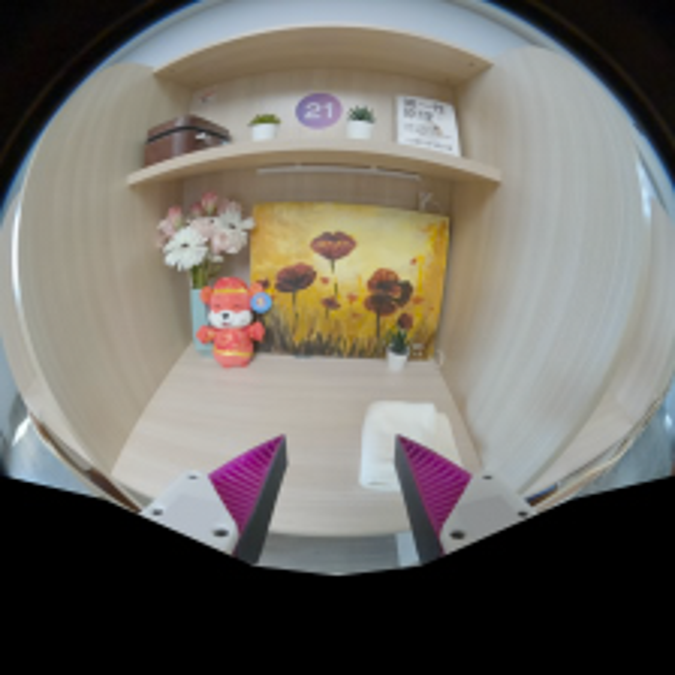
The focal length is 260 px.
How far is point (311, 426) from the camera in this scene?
1.650 ft

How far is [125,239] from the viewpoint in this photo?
0.378 metres

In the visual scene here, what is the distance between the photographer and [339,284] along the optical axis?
0.636m

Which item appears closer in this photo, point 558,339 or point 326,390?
point 558,339

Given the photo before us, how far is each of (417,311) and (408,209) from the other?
26.8cm

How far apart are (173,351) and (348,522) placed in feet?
2.029

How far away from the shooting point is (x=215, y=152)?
32.2 centimetres

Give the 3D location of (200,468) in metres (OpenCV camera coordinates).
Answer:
(-0.252, 0.241, 0.389)

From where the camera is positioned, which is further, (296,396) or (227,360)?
(227,360)

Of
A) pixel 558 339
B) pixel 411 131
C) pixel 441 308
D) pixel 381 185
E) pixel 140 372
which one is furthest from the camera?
pixel 441 308

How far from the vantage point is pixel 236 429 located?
0.480 m

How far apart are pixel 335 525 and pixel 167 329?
2.012 ft

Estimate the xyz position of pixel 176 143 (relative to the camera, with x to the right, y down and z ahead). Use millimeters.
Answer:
(-301, -360, 309)

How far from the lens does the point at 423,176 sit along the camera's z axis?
549 mm

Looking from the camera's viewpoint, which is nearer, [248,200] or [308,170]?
[308,170]

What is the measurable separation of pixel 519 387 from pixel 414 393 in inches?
11.23

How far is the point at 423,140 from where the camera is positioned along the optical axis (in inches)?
17.30

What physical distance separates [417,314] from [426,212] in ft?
0.874

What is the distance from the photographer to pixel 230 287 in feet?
1.921

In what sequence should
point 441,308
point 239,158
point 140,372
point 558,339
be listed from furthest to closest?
1. point 441,308
2. point 140,372
3. point 239,158
4. point 558,339

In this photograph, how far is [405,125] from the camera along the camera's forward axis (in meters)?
0.425

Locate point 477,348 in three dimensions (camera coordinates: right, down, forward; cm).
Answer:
(28.6, 2.3, 48.9)

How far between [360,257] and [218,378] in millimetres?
459
